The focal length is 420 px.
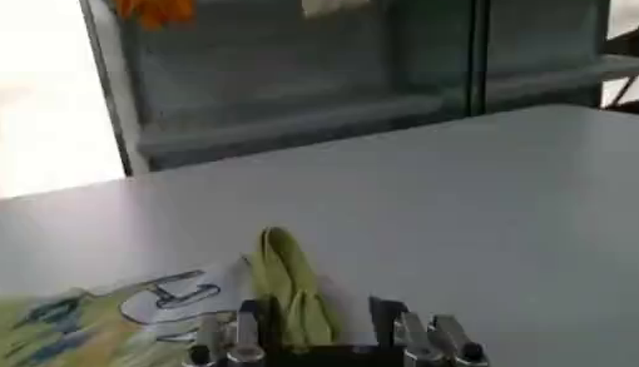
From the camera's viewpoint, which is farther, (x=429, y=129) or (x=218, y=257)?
(x=429, y=129)

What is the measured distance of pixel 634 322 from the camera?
0.757 ft

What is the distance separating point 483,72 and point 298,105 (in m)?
0.552

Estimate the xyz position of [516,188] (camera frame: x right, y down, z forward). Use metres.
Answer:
(0.196, 0.006, 0.420)

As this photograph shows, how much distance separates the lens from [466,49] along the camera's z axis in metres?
1.224

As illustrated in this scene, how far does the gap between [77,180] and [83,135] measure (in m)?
0.186

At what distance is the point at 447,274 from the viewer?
288 mm

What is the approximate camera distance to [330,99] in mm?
1409

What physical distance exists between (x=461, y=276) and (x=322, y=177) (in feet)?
0.816

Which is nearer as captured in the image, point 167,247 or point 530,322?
point 530,322

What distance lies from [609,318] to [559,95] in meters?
1.753

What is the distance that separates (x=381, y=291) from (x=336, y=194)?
0.183m

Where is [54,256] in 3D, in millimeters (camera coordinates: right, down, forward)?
(-245, 67, 364)

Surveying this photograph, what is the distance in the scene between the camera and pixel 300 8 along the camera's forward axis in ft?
4.762

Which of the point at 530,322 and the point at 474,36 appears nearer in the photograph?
the point at 530,322

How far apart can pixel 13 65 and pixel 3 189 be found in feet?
1.573

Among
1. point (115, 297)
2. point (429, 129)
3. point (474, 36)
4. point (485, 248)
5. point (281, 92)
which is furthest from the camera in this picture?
point (281, 92)

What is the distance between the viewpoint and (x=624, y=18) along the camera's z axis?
1.890 meters

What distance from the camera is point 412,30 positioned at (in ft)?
4.669

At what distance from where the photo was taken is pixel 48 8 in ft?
4.651

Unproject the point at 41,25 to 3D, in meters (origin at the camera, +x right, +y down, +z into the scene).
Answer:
(-0.979, -0.556, 1.429)

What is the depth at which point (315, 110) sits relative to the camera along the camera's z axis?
1258 mm

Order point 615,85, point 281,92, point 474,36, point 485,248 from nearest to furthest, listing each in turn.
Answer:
1. point 485,248
2. point 474,36
3. point 281,92
4. point 615,85
